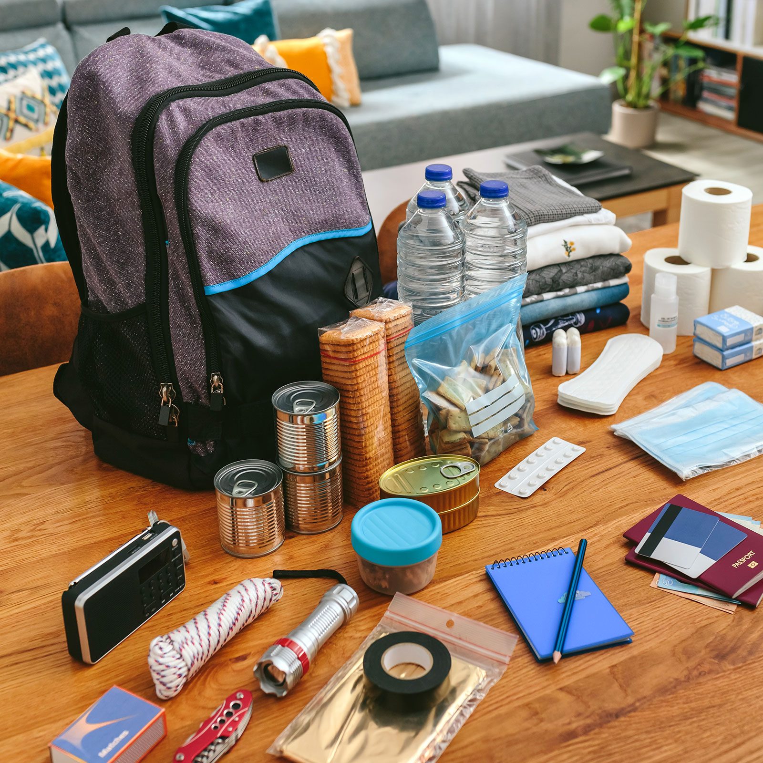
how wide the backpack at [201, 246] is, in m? about 0.290m
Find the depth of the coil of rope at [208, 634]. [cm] about 101.7cm
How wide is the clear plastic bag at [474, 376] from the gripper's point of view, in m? about 0.153m
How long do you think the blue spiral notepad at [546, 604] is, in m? about 0.128m
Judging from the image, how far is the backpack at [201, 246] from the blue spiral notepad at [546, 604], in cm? about 43.1cm
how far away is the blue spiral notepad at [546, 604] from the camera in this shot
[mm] about 1048mm
